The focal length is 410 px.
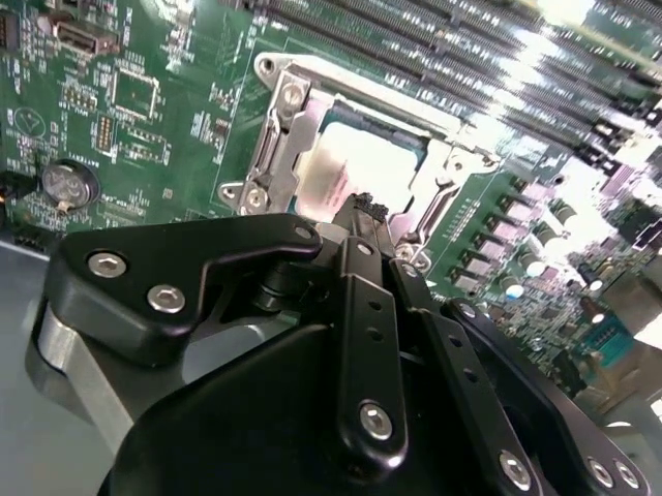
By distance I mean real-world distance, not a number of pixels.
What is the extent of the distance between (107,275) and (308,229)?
0.058 m

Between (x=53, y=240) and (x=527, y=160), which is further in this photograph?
(x=53, y=240)

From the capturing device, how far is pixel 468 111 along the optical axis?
6.07 inches

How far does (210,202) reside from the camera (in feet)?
0.598

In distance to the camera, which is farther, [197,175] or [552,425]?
[197,175]

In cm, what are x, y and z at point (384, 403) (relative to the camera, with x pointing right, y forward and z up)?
(0.9, 6.8, -2.6)

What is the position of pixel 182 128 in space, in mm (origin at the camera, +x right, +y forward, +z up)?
(-59, 165, 47)

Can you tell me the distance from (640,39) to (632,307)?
111mm

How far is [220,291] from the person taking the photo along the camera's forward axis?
9.8 centimetres

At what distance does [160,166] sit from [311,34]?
0.084m

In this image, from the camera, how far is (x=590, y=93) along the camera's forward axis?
148 millimetres

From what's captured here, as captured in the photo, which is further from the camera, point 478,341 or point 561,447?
point 478,341

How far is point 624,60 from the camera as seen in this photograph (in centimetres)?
14.2

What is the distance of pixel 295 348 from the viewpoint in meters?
0.082

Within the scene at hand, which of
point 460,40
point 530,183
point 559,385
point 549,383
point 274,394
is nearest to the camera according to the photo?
point 274,394

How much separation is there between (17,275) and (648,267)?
289 mm

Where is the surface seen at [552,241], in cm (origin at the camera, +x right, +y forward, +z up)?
(9.6, 17.6, 0.1)

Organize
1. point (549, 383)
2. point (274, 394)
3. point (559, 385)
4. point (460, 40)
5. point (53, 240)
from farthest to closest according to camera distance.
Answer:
point (559, 385)
point (53, 240)
point (460, 40)
point (549, 383)
point (274, 394)

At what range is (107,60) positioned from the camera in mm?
152

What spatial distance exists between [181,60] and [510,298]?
0.179 metres

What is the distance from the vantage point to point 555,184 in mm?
170

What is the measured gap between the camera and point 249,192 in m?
0.172

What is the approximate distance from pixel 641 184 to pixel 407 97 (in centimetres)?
10.7
